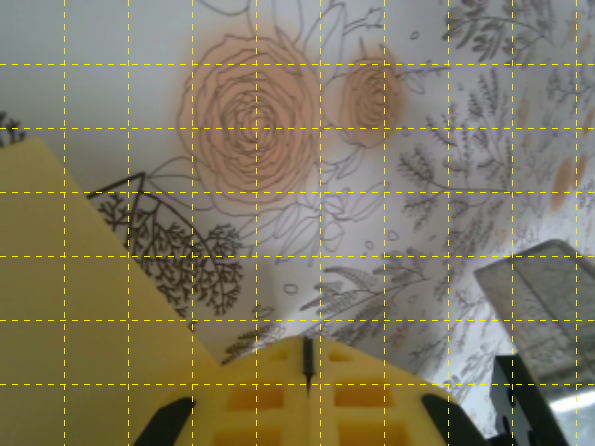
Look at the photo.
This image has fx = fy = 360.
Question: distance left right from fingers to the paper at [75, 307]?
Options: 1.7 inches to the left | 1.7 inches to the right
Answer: 1.7 inches to the left

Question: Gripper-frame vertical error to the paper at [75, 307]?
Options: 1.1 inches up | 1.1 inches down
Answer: 1.1 inches up

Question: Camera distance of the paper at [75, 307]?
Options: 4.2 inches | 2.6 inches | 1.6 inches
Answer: 2.6 inches

